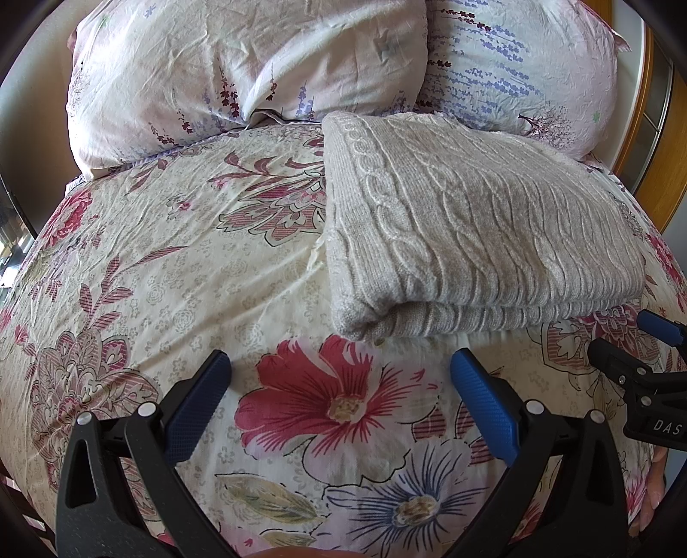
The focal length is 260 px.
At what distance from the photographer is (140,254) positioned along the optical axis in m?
0.150

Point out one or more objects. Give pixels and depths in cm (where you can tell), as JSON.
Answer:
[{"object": "cable-knit sweater", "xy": [472, 223]}, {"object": "floral duvet", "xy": [141, 279], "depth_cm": 13.4}]

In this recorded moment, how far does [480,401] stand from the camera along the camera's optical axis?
7.6 centimetres

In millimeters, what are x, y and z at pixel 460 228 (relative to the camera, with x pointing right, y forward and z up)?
(48, 99, 21)

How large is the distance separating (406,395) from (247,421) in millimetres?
67

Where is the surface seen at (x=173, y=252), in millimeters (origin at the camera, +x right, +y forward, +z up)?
(-112, 149, 19)

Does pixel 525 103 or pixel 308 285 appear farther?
pixel 525 103

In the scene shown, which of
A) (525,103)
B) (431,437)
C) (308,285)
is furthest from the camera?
(525,103)

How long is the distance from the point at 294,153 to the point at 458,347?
0.222m

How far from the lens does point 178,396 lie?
70mm

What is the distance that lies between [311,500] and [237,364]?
6.6 cm

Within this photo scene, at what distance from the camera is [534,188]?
11.2 cm

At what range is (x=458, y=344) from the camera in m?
0.113

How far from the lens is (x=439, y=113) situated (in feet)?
0.911

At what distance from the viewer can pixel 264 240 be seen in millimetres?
152

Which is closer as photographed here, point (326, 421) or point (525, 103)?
point (326, 421)

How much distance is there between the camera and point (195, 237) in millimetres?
157

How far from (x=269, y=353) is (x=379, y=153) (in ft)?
0.360
